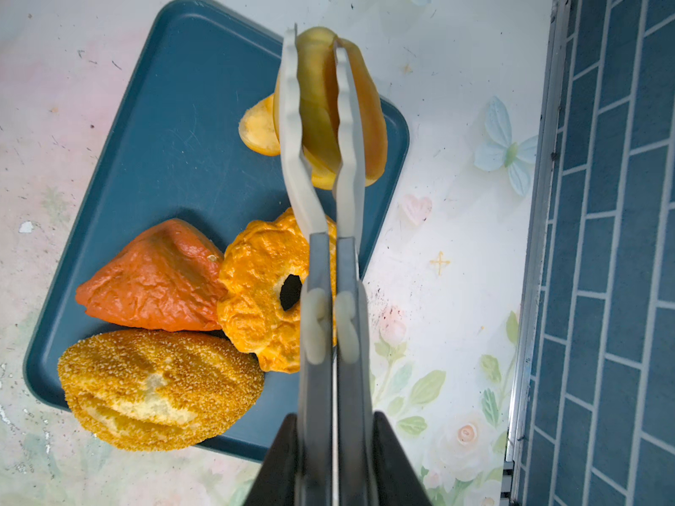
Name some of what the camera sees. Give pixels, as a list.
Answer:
- small bun (362, 110)

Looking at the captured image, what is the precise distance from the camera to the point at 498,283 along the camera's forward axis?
0.36 m

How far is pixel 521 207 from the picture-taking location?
36.2 centimetres

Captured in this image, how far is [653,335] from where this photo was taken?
11.38 inches

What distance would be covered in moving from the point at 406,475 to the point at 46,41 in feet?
1.35

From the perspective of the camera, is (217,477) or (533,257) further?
(533,257)

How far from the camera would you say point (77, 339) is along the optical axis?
26.2 centimetres

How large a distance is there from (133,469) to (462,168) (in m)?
0.47

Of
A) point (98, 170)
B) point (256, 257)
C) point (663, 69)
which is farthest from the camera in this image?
point (663, 69)

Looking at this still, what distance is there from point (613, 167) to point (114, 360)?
1.820ft

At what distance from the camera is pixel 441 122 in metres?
0.34

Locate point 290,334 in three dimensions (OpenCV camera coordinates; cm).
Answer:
(-4.1, 6.7, 24.6)

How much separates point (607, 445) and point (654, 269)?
18.8cm

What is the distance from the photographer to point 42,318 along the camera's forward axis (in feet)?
0.81

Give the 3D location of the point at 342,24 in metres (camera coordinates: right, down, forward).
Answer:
(0.006, -0.229, 0.316)

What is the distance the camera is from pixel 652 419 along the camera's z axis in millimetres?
280

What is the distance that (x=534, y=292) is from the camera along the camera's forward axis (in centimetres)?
41.0

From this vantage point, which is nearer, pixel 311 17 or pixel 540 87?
pixel 311 17
